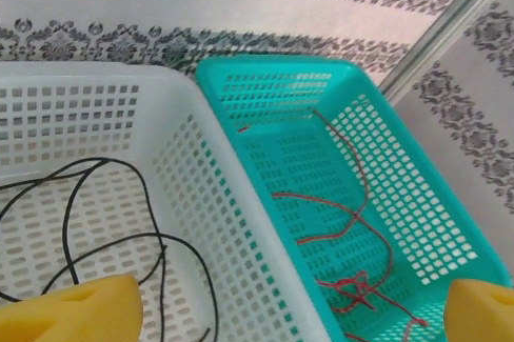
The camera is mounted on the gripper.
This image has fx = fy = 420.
Q1. In a 1x2 grid whose cells are indexed by decreasing x, which cell contains the white basket at <34, 118>, column 1 or column 0?
A1. column 1

Q2. Suppose the image is mirrored so that its left and right trade places. Is the white basket at <34, 118> then on the left or right side?
A2. right

